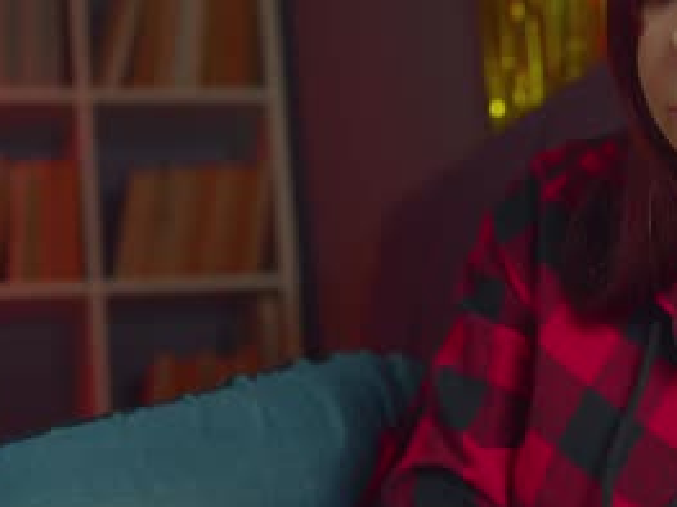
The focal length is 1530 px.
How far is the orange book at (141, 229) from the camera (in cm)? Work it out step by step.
Opposite edges: (146, 169), (130, 277)
Physical size ≈ 22.3 cm
Size in pixels = √((146 - 130)² + (277 - 169)²) = 109 px
Depth = focal length × physical size / size in pixels = 1530 × 22.3 / 109 = 313.0 cm
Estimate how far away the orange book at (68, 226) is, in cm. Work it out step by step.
Opposite edges: (66, 159), (66, 278)
Physical size ≈ 23.5 cm
Size in pixels = 278 - 159 = 119 px
Depth = focal length × physical size / size in pixels = 1530 × 23.5 / 119 = 302.1 cm
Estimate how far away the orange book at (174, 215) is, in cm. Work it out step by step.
Opposite edges: (184, 167), (167, 276)
Physical size ≈ 22.7 cm
Size in pixels = √((184 - 167)² + (276 - 167)²) = 110 px
Depth = focal length × physical size / size in pixels = 1530 × 22.7 / 110 = 315.7 cm
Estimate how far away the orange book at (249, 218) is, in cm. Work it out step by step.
Opposite edges: (258, 164), (245, 273)
Physical size ≈ 22.5 cm
Size in pixels = √((258 - 245)² + (273 - 164)²) = 110 px
Depth = focal length × physical size / size in pixels = 1530 × 22.5 / 110 = 313.0 cm
